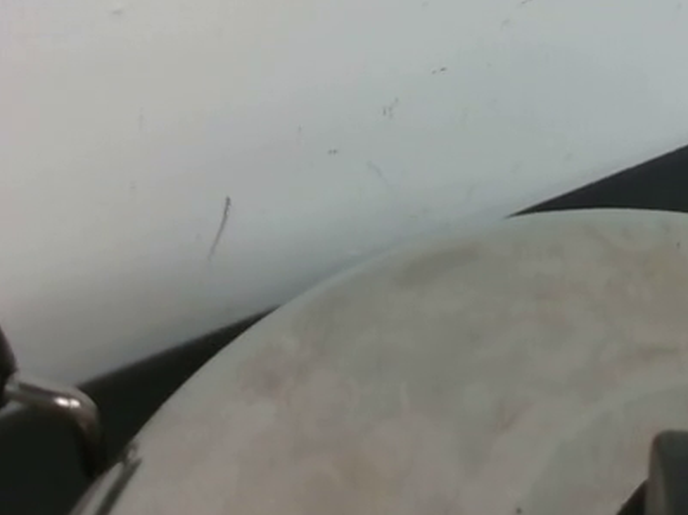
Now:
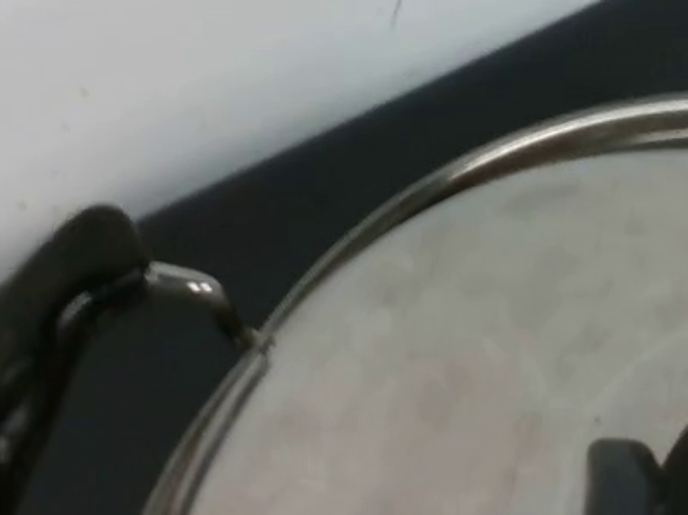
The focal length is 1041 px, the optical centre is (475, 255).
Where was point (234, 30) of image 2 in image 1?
[31, 223]
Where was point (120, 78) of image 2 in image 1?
out of view
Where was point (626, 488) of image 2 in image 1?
on the gripper
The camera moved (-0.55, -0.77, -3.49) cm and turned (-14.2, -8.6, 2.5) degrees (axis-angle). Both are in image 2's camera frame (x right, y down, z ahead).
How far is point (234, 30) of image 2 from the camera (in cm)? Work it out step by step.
In image 1: (31, 223)
Lens distortion: small
Corrected for the turn = (31, 223) rotated by (14.2, 8.6, -2.5) degrees = (188, -18)
Shift in y = -18 − 30 = -48 px
Pixels from centre = -18 − 255 = -273 px
Depth = (focal length × move down − pixels from centre × move ahead) / shift = (1041 × (-0.77) − (-273) × (-3.49)) / (-48) = (-801.57 − 952.77) / (-48) = -1754.34 / (-48) = 36.5 cm
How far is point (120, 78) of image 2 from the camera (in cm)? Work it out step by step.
In image 1: out of view, so can't triangulate
Depth by eye ≈ 35.4 cm
